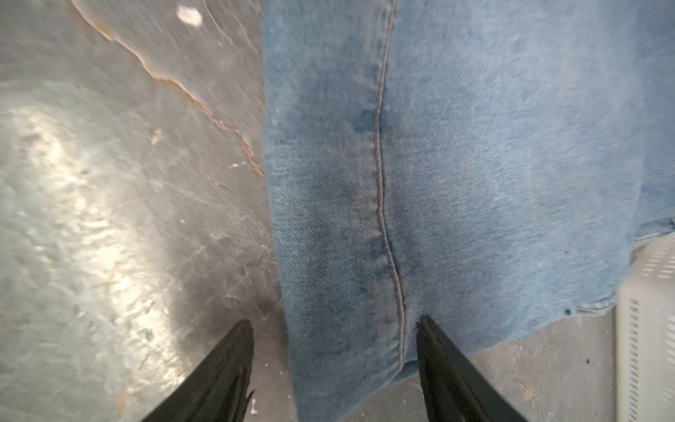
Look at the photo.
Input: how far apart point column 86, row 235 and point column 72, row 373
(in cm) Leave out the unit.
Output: 4.9
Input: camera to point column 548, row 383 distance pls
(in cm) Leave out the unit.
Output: 25.5
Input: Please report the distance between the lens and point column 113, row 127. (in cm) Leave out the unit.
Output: 8.7
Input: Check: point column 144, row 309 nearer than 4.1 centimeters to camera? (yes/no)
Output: no
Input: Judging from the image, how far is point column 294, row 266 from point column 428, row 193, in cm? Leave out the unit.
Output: 7.6
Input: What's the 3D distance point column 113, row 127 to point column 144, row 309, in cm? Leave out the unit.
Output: 6.7
